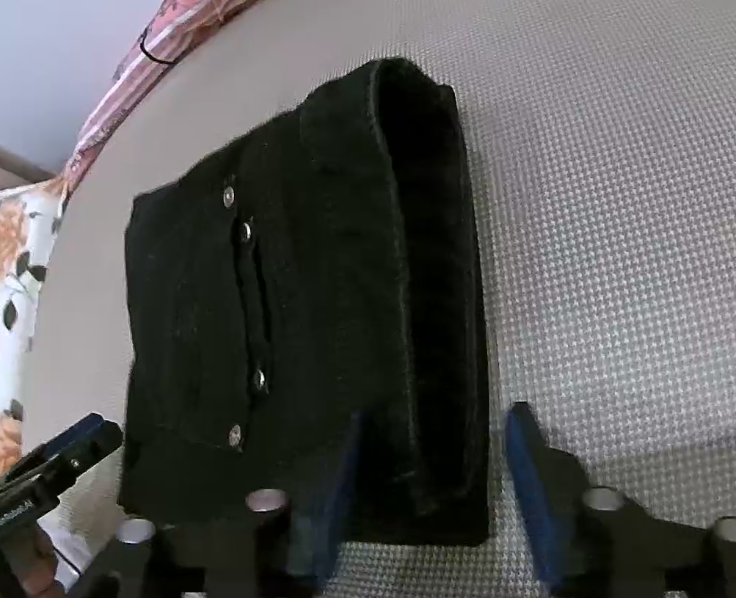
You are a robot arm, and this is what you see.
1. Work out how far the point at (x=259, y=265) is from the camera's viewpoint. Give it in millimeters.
192 millimeters
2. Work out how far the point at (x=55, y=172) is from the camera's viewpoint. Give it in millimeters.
1022 millimeters
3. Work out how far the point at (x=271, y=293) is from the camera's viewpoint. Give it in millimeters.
186 millimeters
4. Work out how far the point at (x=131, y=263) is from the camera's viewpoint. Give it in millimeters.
282 millimeters
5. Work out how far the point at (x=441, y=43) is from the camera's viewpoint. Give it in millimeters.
224 millimeters
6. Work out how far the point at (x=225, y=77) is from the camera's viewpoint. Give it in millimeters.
385 millimeters
